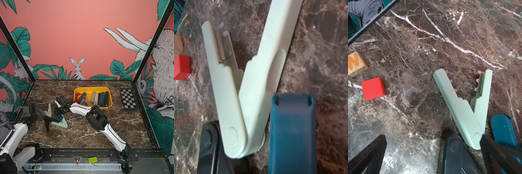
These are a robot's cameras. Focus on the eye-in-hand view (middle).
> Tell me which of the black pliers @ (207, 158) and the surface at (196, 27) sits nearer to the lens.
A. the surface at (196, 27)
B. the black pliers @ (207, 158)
B
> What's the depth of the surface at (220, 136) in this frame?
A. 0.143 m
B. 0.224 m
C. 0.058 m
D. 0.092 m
A
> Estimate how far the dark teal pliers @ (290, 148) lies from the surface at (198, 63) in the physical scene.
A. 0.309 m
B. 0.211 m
B
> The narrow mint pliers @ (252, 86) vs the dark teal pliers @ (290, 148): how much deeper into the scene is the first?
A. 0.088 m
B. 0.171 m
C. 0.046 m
C
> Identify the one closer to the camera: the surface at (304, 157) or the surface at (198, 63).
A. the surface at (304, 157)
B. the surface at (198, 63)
A
